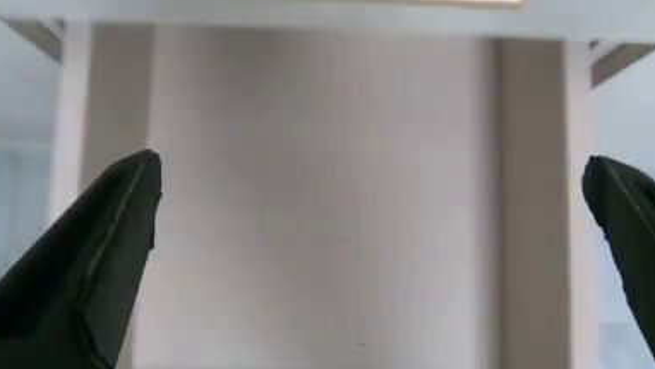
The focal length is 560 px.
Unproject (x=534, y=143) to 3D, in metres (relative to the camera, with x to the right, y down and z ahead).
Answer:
(0.150, -0.030, 0.404)

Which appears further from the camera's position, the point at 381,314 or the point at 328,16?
the point at 381,314

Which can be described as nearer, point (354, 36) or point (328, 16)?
point (328, 16)

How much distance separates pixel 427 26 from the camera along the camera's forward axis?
1.057 ft

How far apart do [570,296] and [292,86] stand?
27.9cm

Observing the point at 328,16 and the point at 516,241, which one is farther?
the point at 516,241

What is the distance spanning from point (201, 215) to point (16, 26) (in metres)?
0.213

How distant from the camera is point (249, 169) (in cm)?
49.1

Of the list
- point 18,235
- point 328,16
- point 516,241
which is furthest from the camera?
point 18,235

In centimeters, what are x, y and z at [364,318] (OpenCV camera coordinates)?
(3.2, 11.7, 48.8)

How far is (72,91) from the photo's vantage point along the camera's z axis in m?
0.363

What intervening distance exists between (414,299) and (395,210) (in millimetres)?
79

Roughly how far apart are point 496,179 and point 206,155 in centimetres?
25.2

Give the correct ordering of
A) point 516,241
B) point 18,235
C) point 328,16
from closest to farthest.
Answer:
point 328,16, point 516,241, point 18,235

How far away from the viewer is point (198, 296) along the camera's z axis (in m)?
0.492

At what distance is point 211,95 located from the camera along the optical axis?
49.1 centimetres

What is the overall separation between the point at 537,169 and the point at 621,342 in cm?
55.6

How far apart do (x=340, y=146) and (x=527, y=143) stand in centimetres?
15.6

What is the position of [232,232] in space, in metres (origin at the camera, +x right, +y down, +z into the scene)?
(-0.083, 0.042, 0.491)

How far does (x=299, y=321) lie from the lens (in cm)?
49.0

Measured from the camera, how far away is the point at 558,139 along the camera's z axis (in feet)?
1.193

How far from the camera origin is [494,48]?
0.481 m

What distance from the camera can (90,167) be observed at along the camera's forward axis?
37.3cm
